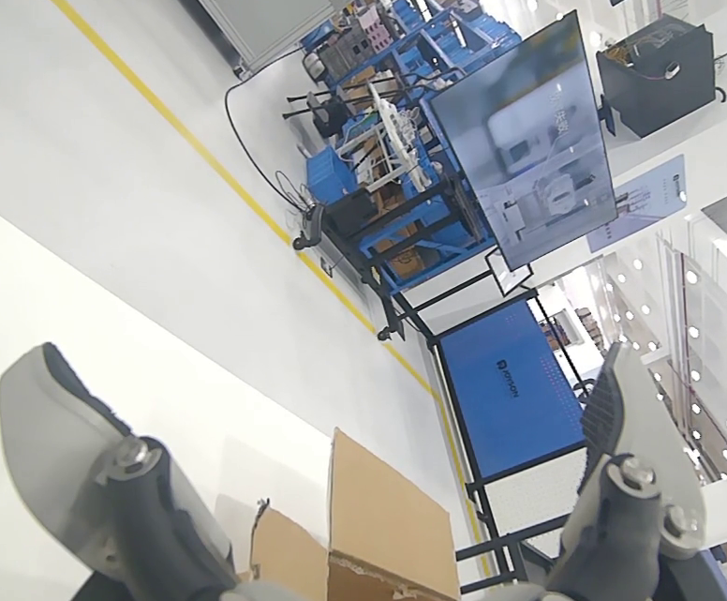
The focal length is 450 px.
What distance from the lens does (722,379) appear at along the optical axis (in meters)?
5.09

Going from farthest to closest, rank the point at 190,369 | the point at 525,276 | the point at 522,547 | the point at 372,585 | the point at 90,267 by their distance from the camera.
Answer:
the point at 525,276
the point at 90,267
the point at 522,547
the point at 190,369
the point at 372,585

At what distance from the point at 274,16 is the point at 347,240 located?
1.47 m

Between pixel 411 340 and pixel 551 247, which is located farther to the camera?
pixel 411 340

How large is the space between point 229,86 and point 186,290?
1.79 meters

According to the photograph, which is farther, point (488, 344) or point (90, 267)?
point (488, 344)

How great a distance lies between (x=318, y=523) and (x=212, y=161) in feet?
6.58

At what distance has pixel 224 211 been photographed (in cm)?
213.7

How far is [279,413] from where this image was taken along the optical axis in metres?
0.68

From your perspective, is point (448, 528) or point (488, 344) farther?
point (488, 344)

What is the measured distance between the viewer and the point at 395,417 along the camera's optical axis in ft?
8.96

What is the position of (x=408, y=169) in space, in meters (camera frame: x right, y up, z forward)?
(0.292, 0.853, 2.964)

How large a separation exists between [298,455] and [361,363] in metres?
1.99

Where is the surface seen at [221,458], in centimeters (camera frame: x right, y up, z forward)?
(-17.0, -18.9, 53.3)

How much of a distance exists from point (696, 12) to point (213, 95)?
4.52 meters

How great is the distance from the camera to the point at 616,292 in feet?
16.21

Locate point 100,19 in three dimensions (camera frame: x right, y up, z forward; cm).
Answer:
(-111.6, 119.3, 196.3)

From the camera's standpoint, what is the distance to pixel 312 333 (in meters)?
2.33

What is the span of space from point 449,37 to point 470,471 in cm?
403.5

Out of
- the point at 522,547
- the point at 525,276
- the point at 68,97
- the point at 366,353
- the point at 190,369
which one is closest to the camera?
the point at 190,369

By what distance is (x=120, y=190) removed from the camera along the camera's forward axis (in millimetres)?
1598

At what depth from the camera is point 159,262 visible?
1.60m

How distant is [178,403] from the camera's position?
52.0 cm
